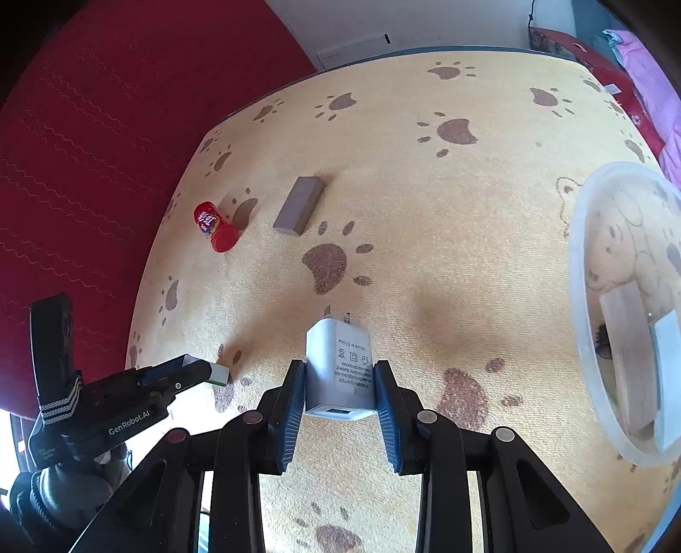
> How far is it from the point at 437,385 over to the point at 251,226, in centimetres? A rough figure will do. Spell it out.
twenty-four centimetres
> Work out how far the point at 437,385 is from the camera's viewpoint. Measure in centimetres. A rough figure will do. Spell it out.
fifteen centimetres
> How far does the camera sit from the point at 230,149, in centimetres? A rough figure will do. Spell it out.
thirty-six centimetres
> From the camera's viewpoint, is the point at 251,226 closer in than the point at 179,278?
yep
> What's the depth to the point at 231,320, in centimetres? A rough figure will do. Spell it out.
twenty-four centimetres
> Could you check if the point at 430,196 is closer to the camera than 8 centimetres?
nope
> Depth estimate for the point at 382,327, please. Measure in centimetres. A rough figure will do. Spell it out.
eighteen centimetres
